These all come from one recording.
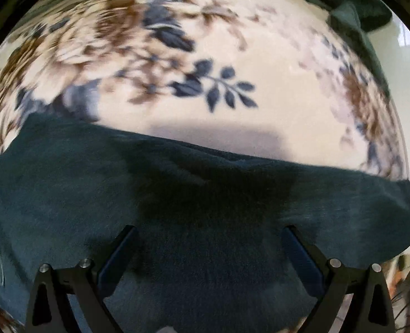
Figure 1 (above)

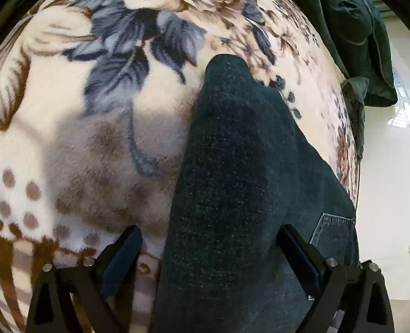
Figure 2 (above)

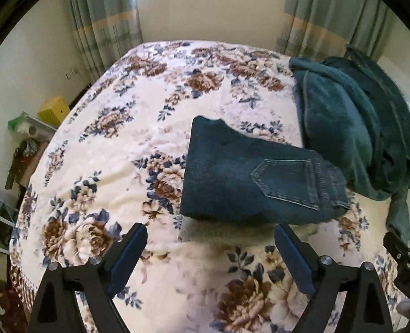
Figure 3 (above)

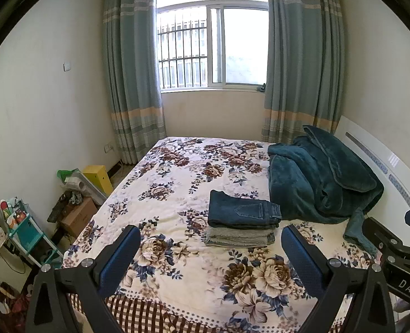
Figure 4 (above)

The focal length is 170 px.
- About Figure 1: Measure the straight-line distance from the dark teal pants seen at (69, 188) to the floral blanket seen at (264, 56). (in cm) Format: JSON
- {"estimate_cm": 21.4}
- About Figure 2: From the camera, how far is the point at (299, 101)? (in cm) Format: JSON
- {"estimate_cm": 17.0}
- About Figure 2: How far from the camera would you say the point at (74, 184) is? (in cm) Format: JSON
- {"estimate_cm": 6.5}
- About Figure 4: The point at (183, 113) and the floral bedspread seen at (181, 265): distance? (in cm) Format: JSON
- {"estimate_cm": 156.8}
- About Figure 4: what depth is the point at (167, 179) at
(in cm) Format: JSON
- {"estimate_cm": 107.6}
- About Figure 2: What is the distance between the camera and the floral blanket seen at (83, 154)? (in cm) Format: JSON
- {"estimate_cm": 6.8}
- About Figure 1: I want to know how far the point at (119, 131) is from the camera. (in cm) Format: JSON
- {"estimate_cm": 11.3}
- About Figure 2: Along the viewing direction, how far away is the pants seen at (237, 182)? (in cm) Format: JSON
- {"estimate_cm": 8.5}
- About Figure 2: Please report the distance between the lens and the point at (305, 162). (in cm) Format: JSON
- {"estimate_cm": 14.3}
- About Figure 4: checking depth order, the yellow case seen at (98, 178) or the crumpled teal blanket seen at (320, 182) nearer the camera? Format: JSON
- {"estimate": "crumpled teal blanket"}
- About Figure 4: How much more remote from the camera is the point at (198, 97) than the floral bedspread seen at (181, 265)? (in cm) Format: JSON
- {"estimate_cm": 110.0}
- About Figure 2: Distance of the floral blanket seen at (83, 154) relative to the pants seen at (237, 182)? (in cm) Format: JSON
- {"estimate_cm": 7.9}
